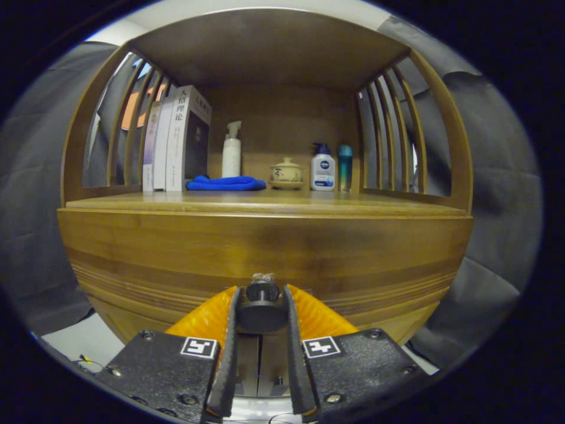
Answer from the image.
Prompt: The teal bottle @ (345, 166) — depth?
Options: 4928 millimeters | 505 millimeters | 1079 millimeters | 2306 millimeters
Response: 505 millimeters

Prompt: Could you estimate how far the small lidded cup @ (286, 172) is from the camera?
Options: 453 millimeters | 296 millimeters
Response: 453 millimeters

Prompt: If I'm looking through this camera, how far away is the white pump bottle @ (322, 168)?
Options: 299 millimeters | 185 millimeters | 483 millimeters | 114 millimeters
Response: 483 millimeters

Prompt: Please report the distance between the lens and the white spray bottle @ (231, 152).
Options: 1799 millimeters | 907 millimeters | 457 millimeters | 3571 millimeters
Response: 457 millimeters

Prompt: Is the folded blue cloth @ (226, 184) more than 200 millimeters from where the picture was taken?
Options: No | Yes
Response: Yes

